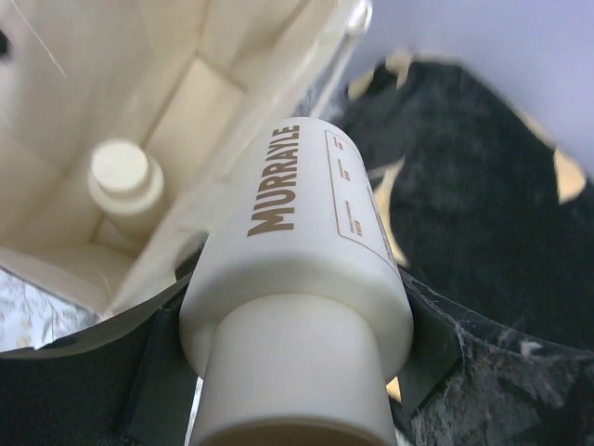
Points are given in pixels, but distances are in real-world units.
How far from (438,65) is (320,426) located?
1.396 ft

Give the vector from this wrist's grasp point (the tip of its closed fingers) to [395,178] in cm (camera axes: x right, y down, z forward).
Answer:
(8.8, -6.3, 18.4)

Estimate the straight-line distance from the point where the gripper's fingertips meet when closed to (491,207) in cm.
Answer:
22.8

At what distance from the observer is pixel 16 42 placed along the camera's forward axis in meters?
0.242

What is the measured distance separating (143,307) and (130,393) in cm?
2.7

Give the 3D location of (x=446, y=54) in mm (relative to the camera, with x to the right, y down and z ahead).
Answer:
(176, -208, 433)

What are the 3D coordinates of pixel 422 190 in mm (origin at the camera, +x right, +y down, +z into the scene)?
(107, -32, 319)

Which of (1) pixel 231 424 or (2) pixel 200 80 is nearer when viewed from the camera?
(1) pixel 231 424

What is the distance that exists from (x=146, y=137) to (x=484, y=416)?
498 mm

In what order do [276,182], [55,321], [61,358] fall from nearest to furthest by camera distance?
1. [61,358]
2. [276,182]
3. [55,321]

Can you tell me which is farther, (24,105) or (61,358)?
(24,105)

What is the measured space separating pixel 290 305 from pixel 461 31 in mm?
439

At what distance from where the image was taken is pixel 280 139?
0.159 meters

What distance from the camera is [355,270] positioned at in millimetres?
88

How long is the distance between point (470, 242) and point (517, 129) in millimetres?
136

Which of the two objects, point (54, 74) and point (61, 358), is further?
point (54, 74)

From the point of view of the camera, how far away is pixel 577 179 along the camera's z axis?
1.128ft

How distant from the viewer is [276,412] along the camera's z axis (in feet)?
0.210

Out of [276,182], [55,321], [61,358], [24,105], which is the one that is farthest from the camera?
[55,321]

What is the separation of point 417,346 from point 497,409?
4.2 centimetres

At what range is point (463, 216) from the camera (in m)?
0.305

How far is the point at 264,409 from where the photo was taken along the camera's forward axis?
65mm

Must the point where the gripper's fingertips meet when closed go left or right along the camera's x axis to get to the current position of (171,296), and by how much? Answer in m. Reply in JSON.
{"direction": "left", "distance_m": 0.038}

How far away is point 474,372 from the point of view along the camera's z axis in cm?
7.2

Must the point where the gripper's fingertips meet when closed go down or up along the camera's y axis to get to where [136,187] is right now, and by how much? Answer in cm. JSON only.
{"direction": "up", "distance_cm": 5.4}

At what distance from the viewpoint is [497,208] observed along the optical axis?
306mm

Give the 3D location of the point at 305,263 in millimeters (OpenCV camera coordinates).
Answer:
(1, 9, 86)
